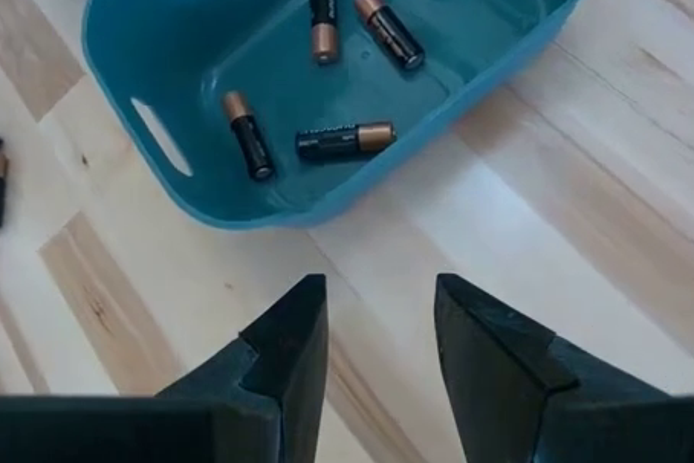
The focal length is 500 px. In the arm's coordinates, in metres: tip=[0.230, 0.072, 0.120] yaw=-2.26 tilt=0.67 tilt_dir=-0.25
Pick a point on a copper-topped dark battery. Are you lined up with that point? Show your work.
Copper-topped dark battery: pixel (390, 32)
Spot straight below the gripper: (441, 317)
Error right in the image ~ -0.018 m
Error up in the image ~ 0.141 m
Image right, in the arm's axes = (cos(yaw), sin(yaw)) = (cos(-2.26), sin(-2.26)) = (-0.636, -0.772)
Image up, in the arm's axes = (-sin(yaw), cos(yaw)) = (0.772, -0.636)
Move = error right * image right + error up * image up = -0.018 * (-0.636, -0.772) + 0.141 * (0.772, -0.636) = (0.120, -0.076) m
Target = tip + move = (0.230, 0.072) + (0.120, -0.076) = (0.350, -0.004) m
Length of the move = sqrt(0.120**2 + (-0.076)**2) = 0.142 m
Lined up (within 0.02 m)? 0.142 >= 0.02, so no
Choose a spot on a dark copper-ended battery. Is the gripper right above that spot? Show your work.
Dark copper-ended battery: pixel (321, 2)
Spot straight below the gripper: (441, 317)
Error right in the image ~ -0.052 m
Error up in the image ~ 0.164 m
Image right, in the arm's axes = (cos(yaw), sin(yaw)) = (cos(-2.26), sin(-2.26)) = (-0.636, -0.772)
Image up, in the arm's axes = (-sin(yaw), cos(yaw)) = (0.772, -0.636)
Move = error right * image right + error up * image up = -0.052 * (-0.636, -0.772) + 0.164 * (0.772, -0.636) = (0.160, -0.064) m
Target = tip + move = (0.230, 0.072) + (0.160, -0.064) = (0.390, 0.008) m
Length of the move = sqrt(0.160**2 + (-0.064)**2) = 0.172 m
Lined up (within 0.02 m)? 0.172 >= 0.02, so no
